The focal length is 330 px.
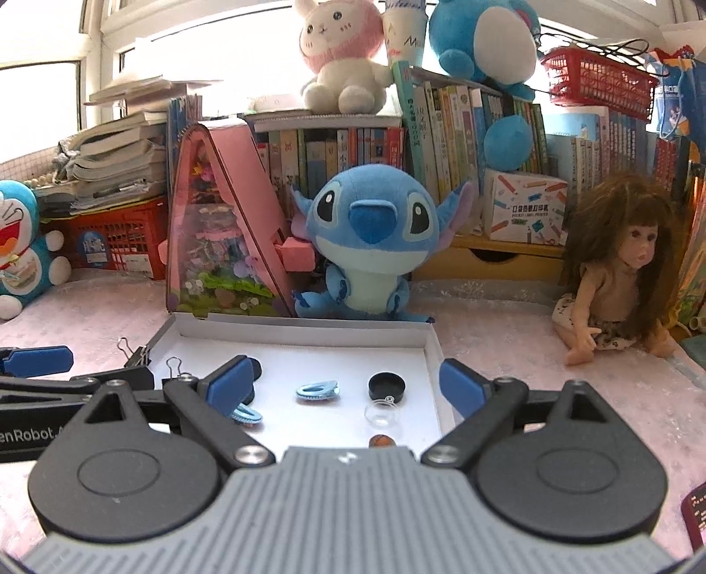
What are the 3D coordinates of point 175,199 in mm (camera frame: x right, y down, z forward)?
(-199, -94, 331)

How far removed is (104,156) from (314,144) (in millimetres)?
351

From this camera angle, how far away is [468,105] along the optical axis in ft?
1.347

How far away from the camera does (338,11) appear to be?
39.5cm

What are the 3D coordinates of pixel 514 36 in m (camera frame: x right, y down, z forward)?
(0.251, -0.373, 0.349)

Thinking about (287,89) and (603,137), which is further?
(287,89)

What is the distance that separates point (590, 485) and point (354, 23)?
569 mm

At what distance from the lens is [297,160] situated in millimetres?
450

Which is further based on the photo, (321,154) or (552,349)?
(321,154)

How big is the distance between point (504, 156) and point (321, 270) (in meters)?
0.292

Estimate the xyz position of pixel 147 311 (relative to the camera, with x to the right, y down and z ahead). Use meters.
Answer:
(-0.290, 0.043, 0.406)

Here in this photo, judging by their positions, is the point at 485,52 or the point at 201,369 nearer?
the point at 201,369

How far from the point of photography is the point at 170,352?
334 millimetres

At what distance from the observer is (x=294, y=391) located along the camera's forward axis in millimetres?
297

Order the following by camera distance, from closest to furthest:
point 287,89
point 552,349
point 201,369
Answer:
point 201,369 < point 552,349 < point 287,89

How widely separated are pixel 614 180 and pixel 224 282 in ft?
1.628

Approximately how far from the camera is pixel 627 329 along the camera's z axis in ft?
1.074

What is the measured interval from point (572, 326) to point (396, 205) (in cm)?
26.6

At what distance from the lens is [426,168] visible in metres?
0.457

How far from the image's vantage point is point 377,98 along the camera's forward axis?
43.2 centimetres

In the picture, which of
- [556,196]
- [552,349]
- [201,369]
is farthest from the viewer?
[556,196]

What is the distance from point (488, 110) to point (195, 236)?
0.444 metres

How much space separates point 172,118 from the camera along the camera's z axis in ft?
1.281
